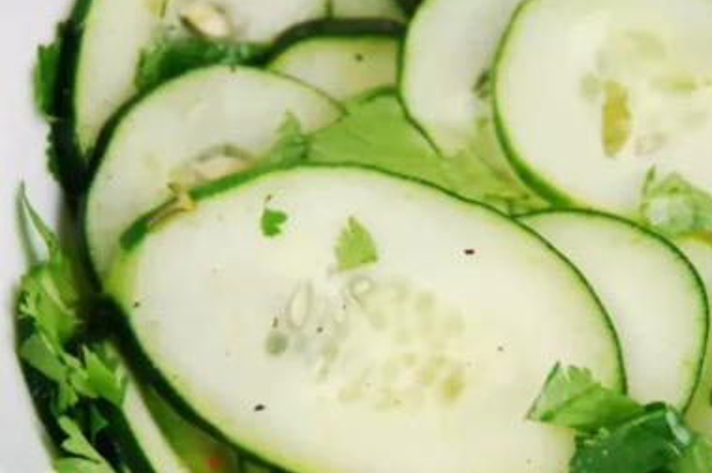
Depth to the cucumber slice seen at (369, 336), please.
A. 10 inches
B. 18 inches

A. 10 inches

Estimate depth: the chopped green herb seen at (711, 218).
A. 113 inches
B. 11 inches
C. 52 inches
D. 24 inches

B. 11 inches

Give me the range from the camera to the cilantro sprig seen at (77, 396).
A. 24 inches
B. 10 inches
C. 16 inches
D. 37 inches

B. 10 inches

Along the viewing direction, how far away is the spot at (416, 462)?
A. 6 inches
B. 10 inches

B. 10 inches

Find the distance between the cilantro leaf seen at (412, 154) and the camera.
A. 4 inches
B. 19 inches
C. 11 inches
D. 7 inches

C. 11 inches

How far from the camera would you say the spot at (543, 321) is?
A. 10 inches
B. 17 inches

A. 10 inches

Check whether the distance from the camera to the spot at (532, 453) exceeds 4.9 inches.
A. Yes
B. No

A. Yes

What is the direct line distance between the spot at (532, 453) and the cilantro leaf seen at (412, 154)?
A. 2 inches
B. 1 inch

A. 2 inches

